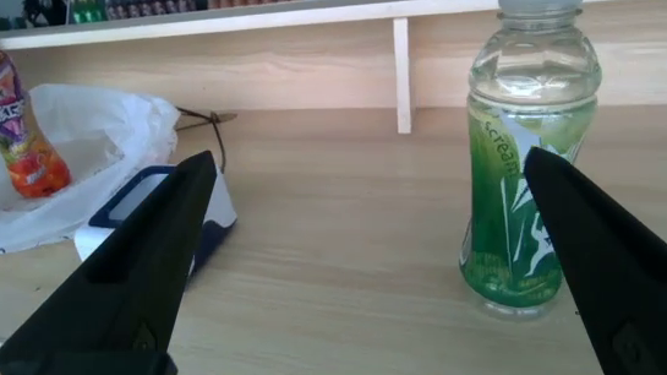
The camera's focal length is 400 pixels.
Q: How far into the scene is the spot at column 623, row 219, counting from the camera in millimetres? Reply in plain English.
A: Estimated at 86 mm.
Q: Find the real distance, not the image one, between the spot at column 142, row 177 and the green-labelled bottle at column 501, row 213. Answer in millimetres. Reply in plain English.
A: They're about 343 mm apart.
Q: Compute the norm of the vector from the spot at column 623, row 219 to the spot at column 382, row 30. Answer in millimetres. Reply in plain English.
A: roughly 580 mm
